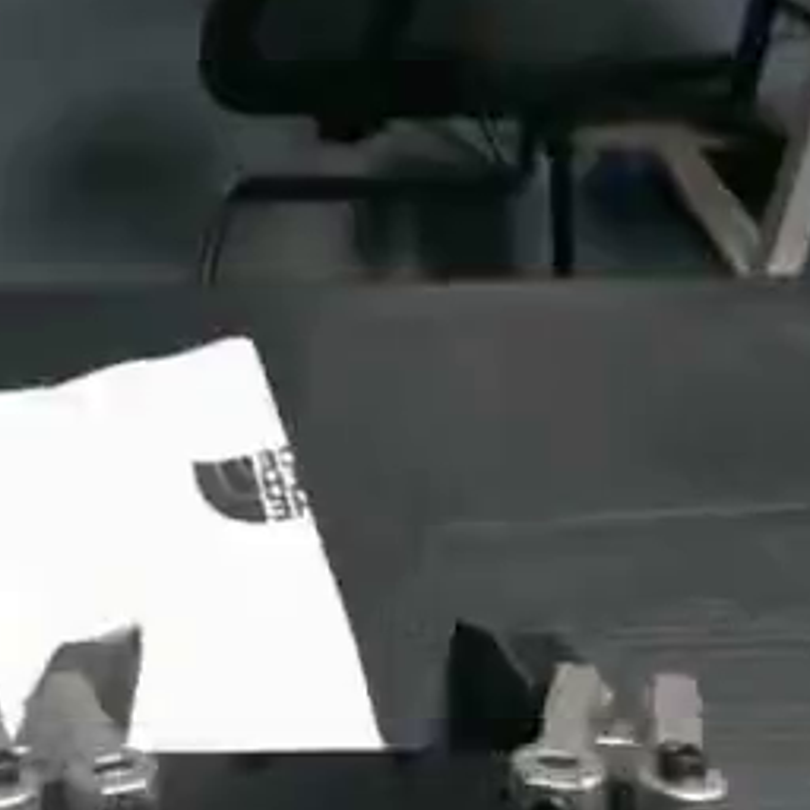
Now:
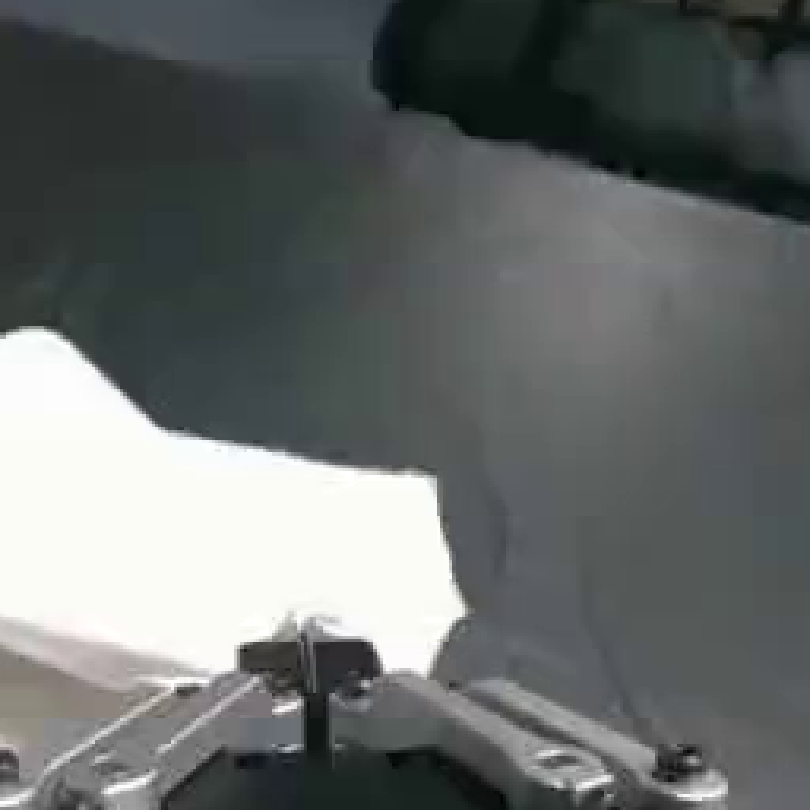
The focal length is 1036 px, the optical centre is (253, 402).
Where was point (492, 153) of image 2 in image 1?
[455, 308]
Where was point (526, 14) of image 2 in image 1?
out of view
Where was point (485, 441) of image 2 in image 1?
out of view
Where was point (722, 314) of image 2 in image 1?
out of view
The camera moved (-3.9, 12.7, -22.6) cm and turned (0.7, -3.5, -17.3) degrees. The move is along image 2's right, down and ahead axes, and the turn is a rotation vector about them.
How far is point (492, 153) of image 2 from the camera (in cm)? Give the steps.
Same point in image 1: (455, 308)
Lens distortion: small
Without the rotation = (455, 308) rotated by (-0.7, 3.5, 17.3) degrees = (538, 394)
Disparity in y = 394 - 153 = 241 px
Pixels from centre = 394 - 402 = -8 px
Depth = (focal length * move down - pixels from centre * move ahead) / disparity = (1036 * 12.7 - (-8) * (-22.6)) / 241 = (13157.2 - 180.8) / 241 = 12976.4 / 241 = 53.8 cm
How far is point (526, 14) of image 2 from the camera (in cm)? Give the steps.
Same point in image 1: out of view, so can't triangulate
Depth by eye: about 143.1 cm
